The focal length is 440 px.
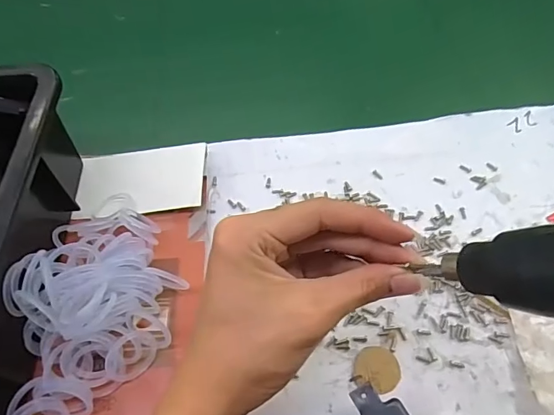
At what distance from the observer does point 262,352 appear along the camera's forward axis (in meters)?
0.196

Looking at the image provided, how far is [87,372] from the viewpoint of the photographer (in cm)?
28.2

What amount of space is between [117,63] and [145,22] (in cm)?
7.0

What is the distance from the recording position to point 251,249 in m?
0.203

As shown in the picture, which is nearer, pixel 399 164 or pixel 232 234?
pixel 232 234

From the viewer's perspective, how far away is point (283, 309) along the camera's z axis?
19.8 centimetres

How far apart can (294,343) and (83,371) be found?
0.522 ft

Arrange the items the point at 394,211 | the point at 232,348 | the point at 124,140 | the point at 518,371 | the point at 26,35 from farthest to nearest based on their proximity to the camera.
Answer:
the point at 124,140, the point at 26,35, the point at 394,211, the point at 518,371, the point at 232,348

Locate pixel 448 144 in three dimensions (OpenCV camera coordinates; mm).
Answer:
(147, -55, 387)

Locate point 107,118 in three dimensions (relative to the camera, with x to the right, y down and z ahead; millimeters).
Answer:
(-244, -128, 631)

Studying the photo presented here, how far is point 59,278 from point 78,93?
0.426m

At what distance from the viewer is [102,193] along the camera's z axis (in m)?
0.352

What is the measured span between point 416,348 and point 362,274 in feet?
0.375

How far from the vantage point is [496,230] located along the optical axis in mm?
339

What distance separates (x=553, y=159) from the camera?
0.378 metres

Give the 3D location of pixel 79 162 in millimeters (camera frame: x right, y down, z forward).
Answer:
(-167, -38, 371)

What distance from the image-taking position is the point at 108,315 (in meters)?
0.269

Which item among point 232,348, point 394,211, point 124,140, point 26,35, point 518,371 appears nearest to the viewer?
point 232,348

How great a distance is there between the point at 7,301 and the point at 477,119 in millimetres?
389

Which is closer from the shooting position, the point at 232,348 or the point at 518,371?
the point at 232,348

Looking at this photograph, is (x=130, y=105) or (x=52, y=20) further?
(x=130, y=105)

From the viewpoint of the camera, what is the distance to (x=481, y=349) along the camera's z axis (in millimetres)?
293

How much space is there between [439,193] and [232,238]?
21.9cm
